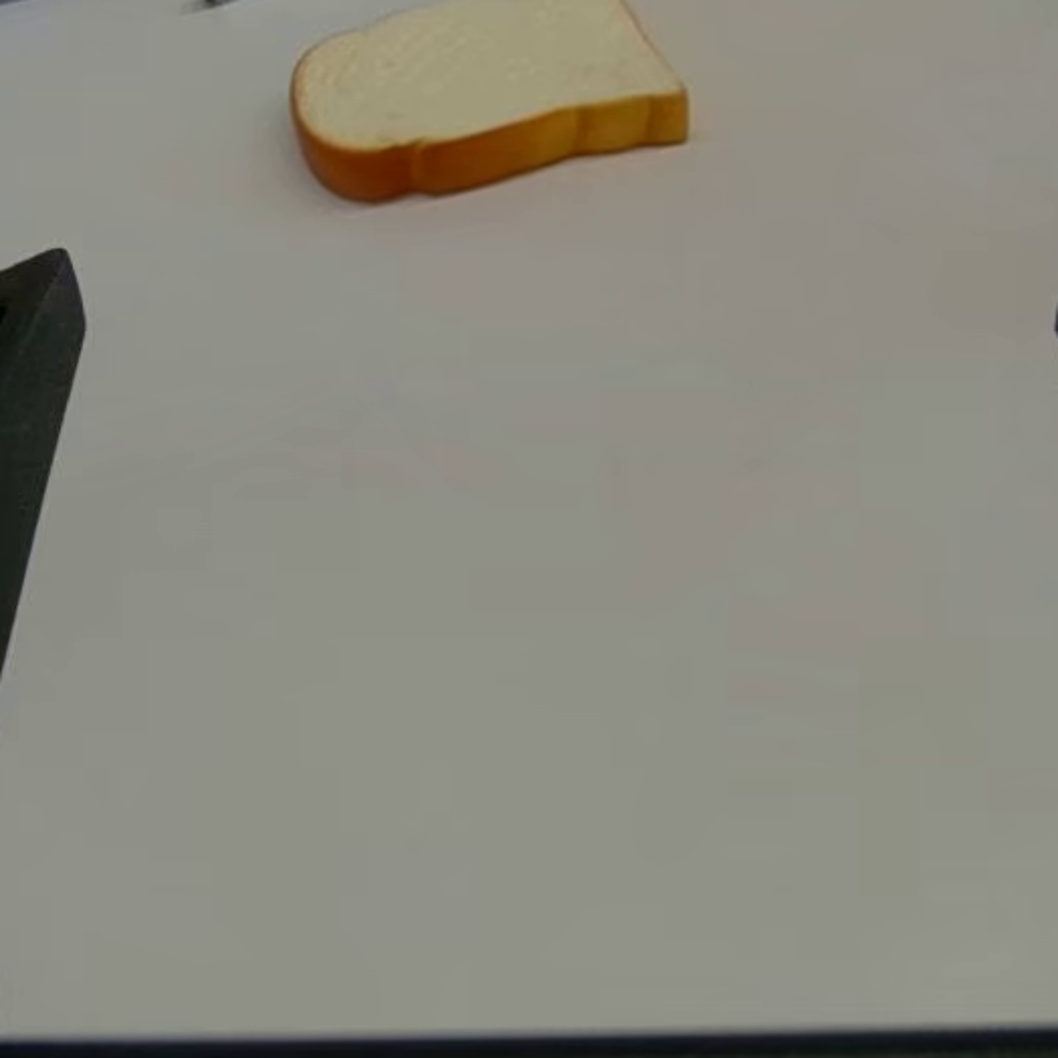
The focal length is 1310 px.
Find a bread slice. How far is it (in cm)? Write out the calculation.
Pixel: (501, 81)
Endpoints: (295, 126), (652, 48)
Size in pixels = √((652 − 295)² + (126 − 48)²) = 365 px
Physical size ≈ 13.0 cm
Depth = focal length × physical size / size in pixels = 1310 × 13.0 / 365 = 46.7 cm
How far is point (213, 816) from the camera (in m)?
0.29
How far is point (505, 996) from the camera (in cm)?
25.2
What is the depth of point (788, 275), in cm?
39.6
